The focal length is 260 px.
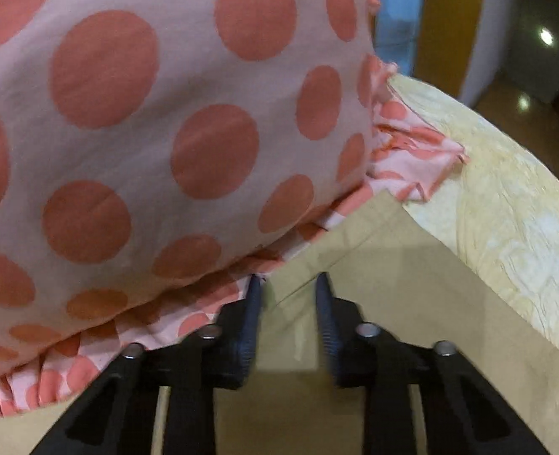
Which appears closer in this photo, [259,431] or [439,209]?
[259,431]

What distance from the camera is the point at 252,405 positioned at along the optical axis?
80mm

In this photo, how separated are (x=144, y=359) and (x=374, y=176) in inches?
5.18

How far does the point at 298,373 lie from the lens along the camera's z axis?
8.5cm

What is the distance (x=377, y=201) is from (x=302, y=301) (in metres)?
0.061

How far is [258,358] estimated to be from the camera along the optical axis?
0.090 m

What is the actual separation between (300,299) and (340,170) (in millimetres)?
56

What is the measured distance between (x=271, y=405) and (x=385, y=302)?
0.060 metres

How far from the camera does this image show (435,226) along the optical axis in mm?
116

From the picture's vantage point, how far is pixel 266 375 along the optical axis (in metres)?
0.086

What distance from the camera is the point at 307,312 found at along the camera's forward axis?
101 millimetres

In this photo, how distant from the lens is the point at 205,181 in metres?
0.068

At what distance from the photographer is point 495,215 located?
11.5cm

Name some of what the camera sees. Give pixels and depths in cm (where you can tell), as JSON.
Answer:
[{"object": "yellow patterned bedspread", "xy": [517, 230]}, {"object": "leg hem", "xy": [358, 238], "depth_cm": 11.4}]

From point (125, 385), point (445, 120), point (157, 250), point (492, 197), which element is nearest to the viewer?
point (125, 385)

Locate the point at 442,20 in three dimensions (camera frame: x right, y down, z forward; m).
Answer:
(0.681, -0.868, 0.664)

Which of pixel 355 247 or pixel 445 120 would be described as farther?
pixel 445 120

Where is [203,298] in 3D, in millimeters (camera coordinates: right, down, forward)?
(-33, 31, 107)
